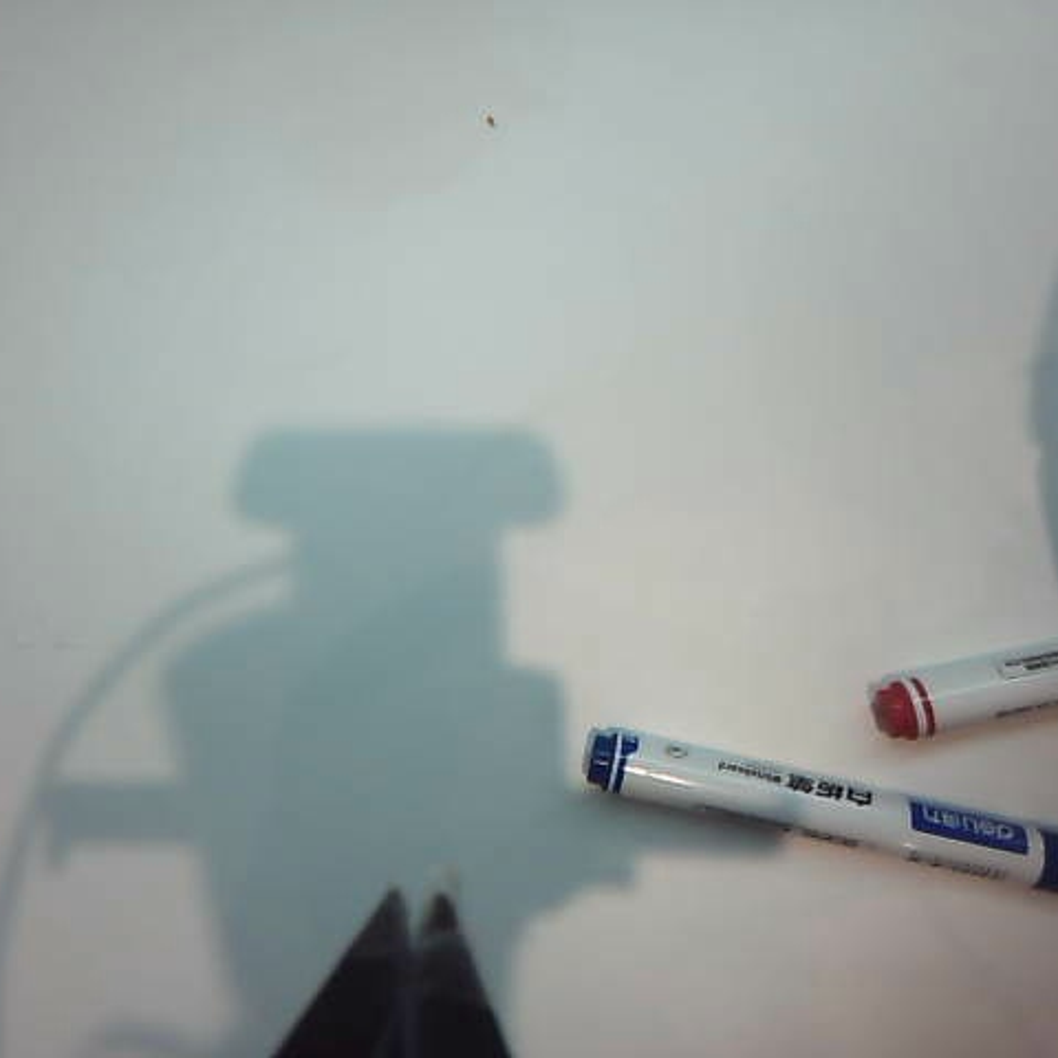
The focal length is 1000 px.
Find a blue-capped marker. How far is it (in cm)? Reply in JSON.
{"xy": [642, 765], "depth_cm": 25.4}
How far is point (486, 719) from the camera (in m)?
0.272
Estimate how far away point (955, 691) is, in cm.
25.2
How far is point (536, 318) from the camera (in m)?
0.283
